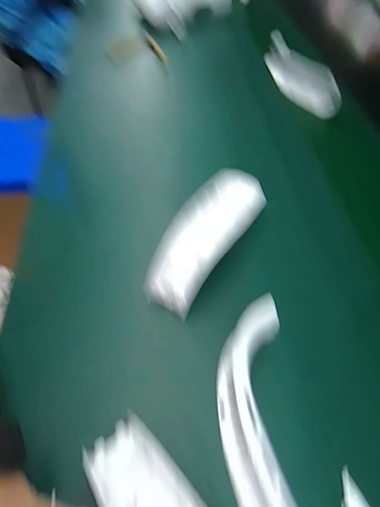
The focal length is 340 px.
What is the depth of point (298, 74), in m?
0.612
